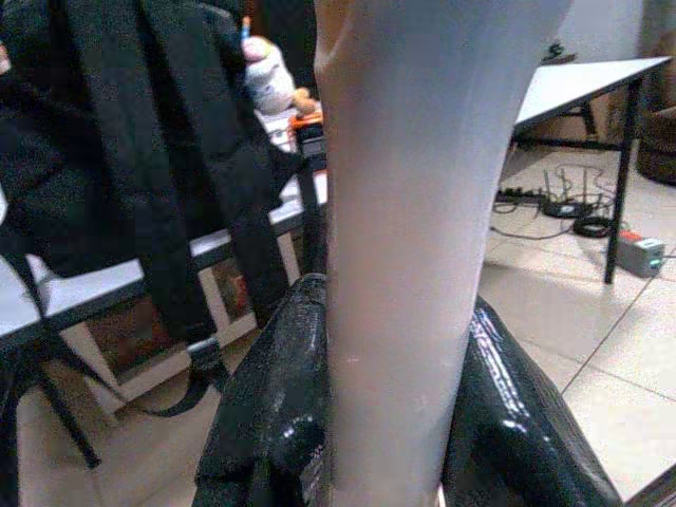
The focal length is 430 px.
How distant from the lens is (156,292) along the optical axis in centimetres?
36.2

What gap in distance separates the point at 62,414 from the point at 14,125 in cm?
81.2

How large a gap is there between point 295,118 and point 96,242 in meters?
0.322

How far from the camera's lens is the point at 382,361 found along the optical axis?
2.38 inches

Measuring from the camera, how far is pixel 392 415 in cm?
6.3

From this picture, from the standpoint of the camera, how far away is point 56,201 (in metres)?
0.410

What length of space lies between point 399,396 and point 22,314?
1.516 feet

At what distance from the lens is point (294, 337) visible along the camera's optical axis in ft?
0.207

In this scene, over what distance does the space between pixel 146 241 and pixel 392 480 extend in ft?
1.065

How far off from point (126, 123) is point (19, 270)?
17.9cm

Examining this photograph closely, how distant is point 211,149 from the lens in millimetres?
351

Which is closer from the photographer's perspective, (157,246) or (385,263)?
(385,263)

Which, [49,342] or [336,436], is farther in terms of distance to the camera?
[49,342]

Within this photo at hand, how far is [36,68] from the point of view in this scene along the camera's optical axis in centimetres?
33.6

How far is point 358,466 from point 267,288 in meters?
0.358

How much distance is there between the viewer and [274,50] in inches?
20.25

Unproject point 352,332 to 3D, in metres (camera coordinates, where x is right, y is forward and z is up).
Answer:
(0.001, 0.062, -0.011)

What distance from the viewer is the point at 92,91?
30.7 centimetres

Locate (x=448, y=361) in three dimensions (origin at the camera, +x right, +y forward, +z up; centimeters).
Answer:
(1.5, 6.1, -1.6)

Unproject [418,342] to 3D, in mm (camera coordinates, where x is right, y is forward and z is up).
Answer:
(10, 59, -12)

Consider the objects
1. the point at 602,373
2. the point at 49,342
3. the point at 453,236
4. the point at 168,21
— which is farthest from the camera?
the point at 602,373

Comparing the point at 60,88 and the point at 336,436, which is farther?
the point at 60,88

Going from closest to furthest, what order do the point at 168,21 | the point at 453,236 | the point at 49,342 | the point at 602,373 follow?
1. the point at 453,236
2. the point at 168,21
3. the point at 49,342
4. the point at 602,373
